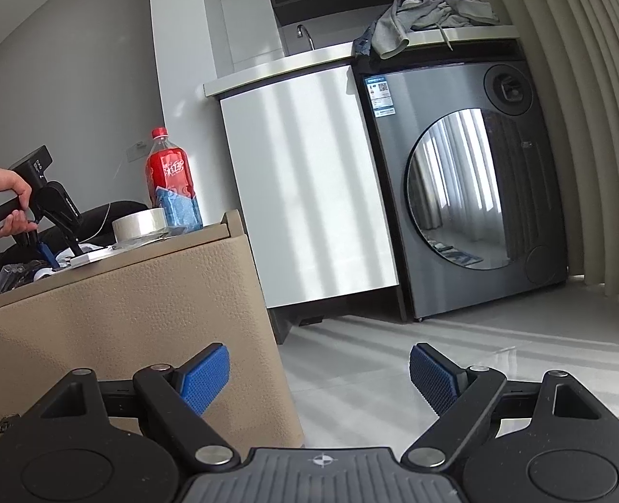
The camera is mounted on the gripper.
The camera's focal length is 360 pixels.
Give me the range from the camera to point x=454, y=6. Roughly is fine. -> 951 millimetres
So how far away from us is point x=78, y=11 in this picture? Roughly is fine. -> 1649 millimetres
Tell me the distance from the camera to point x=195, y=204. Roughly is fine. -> 618 millimetres
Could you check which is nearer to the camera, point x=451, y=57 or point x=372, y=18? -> Point x=451, y=57
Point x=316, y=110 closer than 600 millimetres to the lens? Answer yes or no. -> No
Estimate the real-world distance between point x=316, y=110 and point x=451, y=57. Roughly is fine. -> 488 millimetres
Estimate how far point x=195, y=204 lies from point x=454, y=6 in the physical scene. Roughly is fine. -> 1088 millimetres
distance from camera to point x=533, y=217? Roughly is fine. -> 994 millimetres
